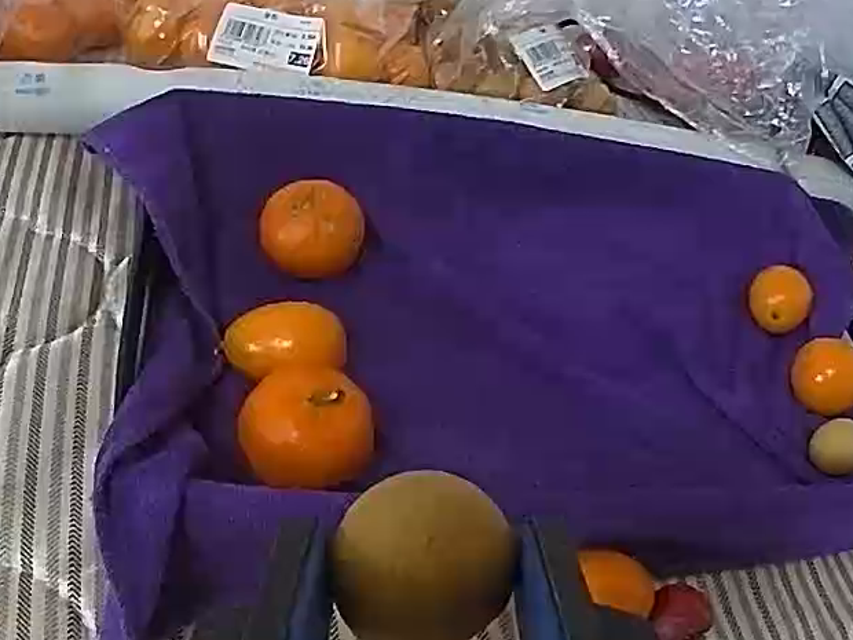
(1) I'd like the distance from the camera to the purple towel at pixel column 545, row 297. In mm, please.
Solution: Estimated at 356 mm.
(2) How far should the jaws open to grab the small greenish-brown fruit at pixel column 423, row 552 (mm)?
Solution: It measures about 26 mm.
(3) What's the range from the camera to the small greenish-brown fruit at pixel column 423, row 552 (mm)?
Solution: Depth: 109 mm.
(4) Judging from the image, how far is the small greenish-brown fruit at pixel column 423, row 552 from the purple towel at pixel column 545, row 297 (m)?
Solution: Looks like 0.257 m.
